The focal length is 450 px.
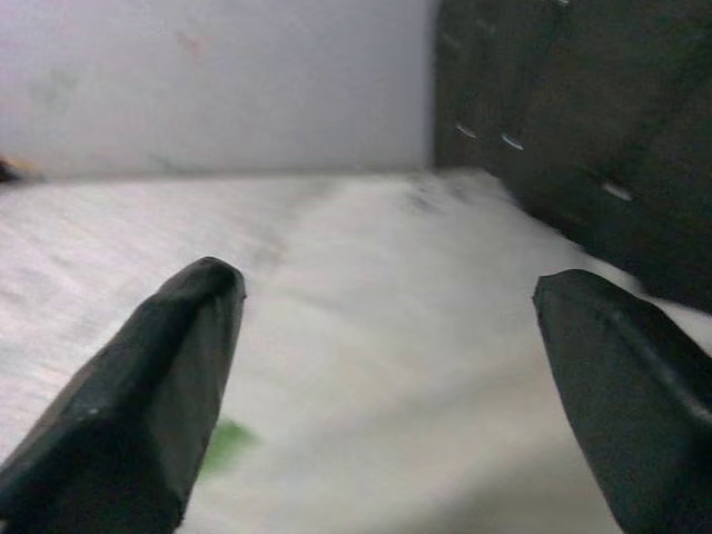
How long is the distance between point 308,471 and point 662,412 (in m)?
0.150

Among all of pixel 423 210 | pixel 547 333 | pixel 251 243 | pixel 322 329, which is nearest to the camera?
pixel 547 333

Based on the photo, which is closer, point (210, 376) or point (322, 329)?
point (210, 376)

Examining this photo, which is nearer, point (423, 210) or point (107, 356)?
point (107, 356)

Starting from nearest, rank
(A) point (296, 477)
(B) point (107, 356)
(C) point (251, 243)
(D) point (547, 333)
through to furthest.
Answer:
(B) point (107, 356) < (D) point (547, 333) < (A) point (296, 477) < (C) point (251, 243)

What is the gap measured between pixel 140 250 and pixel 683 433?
0.882m

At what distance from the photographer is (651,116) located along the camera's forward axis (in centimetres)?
38.6

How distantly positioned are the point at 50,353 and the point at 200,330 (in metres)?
0.565

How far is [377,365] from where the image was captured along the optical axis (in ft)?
0.745

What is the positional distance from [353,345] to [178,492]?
17.2 centimetres

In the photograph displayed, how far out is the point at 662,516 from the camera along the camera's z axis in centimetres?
6.4

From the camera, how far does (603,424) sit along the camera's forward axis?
0.076m

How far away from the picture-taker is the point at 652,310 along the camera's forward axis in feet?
0.245

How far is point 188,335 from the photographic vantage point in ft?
0.230

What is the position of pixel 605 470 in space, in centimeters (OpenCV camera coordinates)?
(4.2, 3.5, 7.6)

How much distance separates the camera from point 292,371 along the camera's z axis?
231 mm

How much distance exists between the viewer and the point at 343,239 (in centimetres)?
35.1

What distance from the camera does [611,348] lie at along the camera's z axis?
0.074m

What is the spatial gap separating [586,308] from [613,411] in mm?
18

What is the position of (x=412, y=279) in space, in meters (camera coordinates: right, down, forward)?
(0.038, 0.012, 0.303)

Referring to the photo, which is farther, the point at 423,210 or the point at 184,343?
the point at 423,210

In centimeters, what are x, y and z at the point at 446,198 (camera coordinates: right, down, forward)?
(9.0, -6.3, 44.7)

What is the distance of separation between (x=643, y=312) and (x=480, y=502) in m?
0.109
